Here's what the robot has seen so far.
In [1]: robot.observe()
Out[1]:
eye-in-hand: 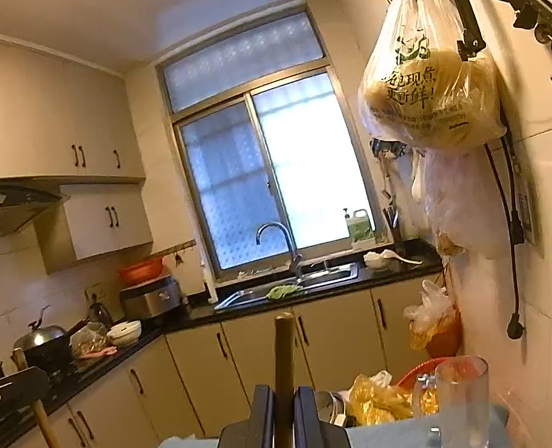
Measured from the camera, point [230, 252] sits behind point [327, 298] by 84 cm.
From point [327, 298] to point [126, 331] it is 95 cm.
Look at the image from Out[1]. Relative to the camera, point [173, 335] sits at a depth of 169 cm.
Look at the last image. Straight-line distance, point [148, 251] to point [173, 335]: 83 cm.
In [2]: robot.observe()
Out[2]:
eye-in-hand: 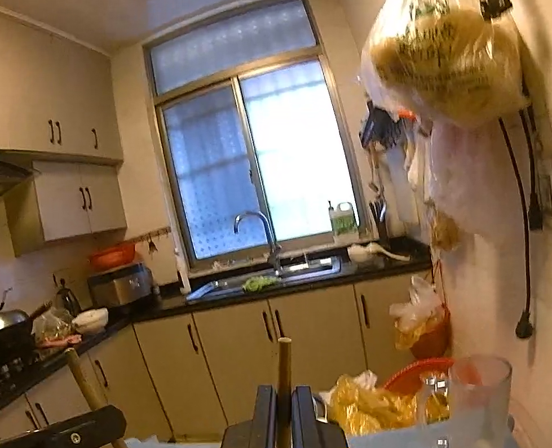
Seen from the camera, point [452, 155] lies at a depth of 56 cm.
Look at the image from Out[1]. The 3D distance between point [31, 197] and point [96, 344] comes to 77 cm.
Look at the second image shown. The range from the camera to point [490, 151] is 51 cm.
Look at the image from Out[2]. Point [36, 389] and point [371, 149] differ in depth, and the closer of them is point [36, 389].
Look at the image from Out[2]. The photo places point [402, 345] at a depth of 112 cm.
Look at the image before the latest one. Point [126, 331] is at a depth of 146 cm.
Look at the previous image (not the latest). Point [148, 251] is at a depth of 233 cm.
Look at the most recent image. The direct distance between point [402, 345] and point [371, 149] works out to 102 cm.
